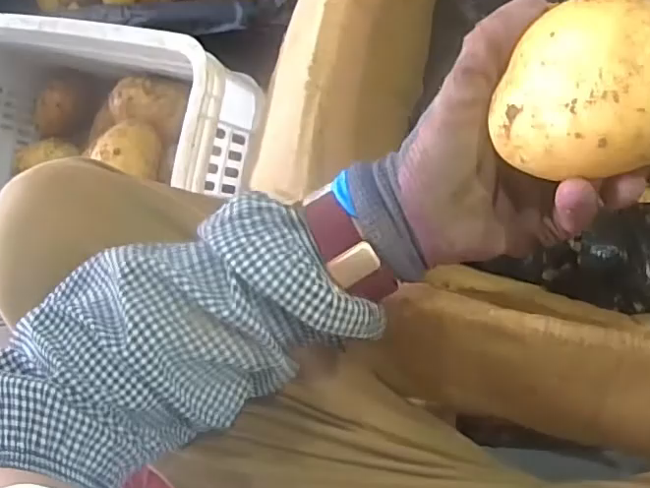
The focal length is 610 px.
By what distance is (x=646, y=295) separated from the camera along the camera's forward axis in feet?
1.449

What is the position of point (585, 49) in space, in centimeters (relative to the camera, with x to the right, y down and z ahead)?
(9.8, -7.5, 20.9)

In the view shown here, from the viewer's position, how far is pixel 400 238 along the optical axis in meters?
0.281

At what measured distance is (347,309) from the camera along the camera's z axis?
0.910 ft

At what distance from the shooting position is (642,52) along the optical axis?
0.635ft

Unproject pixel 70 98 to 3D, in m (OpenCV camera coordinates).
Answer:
(-0.381, -0.181, 0.806)

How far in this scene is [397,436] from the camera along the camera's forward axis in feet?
1.319

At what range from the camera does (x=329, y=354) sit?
0.423m

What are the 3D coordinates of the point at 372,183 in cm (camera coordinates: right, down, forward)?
(2.2, -2.8, 28.2)

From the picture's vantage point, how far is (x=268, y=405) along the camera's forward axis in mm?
374

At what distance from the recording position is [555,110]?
221 mm

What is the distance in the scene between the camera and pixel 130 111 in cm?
67.8
